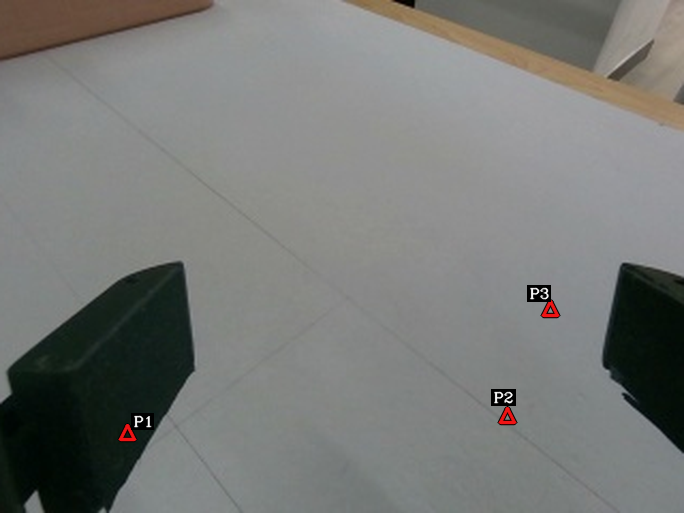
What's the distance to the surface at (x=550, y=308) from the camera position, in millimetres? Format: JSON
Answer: {"result_mm": 223}
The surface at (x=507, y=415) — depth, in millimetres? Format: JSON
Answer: {"result_mm": 185}
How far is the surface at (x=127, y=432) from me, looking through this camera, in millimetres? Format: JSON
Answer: {"result_mm": 72}
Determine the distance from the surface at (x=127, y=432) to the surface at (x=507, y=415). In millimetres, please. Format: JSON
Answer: {"result_mm": 155}
